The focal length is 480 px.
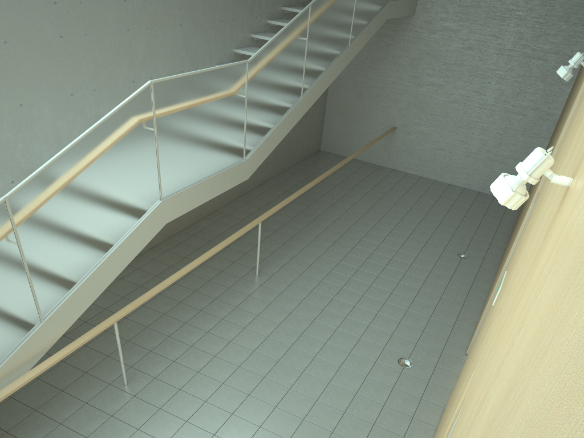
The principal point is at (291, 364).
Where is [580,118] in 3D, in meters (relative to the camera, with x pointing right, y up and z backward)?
(1.37, 1.17, -2.31)

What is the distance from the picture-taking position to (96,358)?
530 centimetres

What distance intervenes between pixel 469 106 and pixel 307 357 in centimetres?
719

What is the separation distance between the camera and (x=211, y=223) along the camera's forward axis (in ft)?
26.3

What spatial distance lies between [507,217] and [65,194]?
843 centimetres

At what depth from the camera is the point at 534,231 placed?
7.62 feet

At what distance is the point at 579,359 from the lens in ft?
1.76

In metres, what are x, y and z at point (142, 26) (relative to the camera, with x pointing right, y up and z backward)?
(-1.73, 3.91, -5.61)

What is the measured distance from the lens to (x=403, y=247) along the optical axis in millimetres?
8049

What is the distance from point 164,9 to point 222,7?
125cm

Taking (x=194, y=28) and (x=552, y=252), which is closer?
(x=552, y=252)

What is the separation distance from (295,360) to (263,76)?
320 centimetres

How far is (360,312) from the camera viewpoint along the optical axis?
6477mm

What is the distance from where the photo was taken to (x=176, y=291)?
6423 mm

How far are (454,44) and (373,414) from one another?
804 centimetres

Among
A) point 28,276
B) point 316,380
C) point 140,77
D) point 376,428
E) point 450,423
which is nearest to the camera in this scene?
point 450,423

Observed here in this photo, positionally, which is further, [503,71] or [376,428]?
[503,71]

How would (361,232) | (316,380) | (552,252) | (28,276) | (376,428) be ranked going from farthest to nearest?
(361,232)
(316,380)
(376,428)
(28,276)
(552,252)

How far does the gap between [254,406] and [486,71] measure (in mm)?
8348

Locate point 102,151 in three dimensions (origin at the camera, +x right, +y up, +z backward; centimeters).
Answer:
(-149, 167, -381)

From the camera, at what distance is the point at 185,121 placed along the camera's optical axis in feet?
14.9

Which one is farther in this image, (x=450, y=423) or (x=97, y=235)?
(x=97, y=235)

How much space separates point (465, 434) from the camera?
61.2 inches
